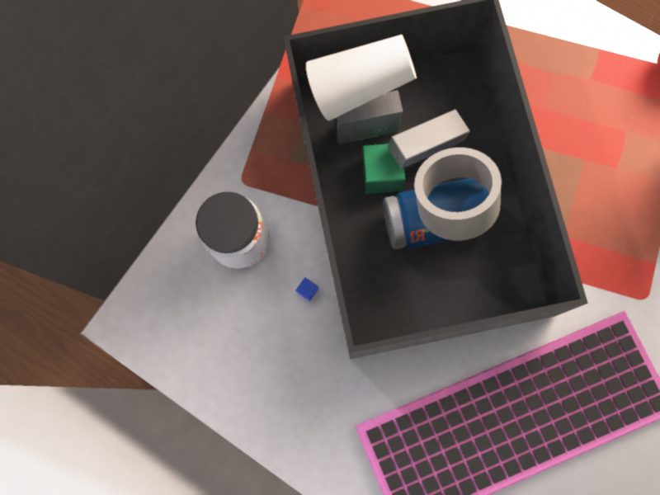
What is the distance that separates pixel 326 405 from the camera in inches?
31.93

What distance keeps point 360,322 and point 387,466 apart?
17.2 cm

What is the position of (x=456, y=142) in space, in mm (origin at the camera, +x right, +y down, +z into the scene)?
(158, -131, 829)

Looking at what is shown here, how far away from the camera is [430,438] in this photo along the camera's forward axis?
2.576 ft

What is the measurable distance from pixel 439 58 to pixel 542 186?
257mm

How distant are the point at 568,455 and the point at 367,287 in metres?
0.31

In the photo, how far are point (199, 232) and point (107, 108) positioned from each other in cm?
42.2

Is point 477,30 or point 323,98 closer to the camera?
point 323,98

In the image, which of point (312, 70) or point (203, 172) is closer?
point (312, 70)

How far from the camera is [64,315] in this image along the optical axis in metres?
1.66

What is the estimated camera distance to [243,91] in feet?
4.92

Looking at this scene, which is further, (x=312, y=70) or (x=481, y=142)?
(x=481, y=142)

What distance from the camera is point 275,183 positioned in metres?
0.88

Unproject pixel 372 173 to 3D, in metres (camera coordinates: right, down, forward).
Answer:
(0.052, -0.091, 0.819)

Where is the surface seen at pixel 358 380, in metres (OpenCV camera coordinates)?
(0.035, 0.164, 0.816)

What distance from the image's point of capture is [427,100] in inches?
35.04

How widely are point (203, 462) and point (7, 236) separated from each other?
464 mm

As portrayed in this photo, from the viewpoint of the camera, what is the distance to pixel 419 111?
88.7 cm

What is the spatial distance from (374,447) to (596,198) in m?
0.42

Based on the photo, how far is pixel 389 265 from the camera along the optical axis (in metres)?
0.84

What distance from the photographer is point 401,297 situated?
0.83 meters
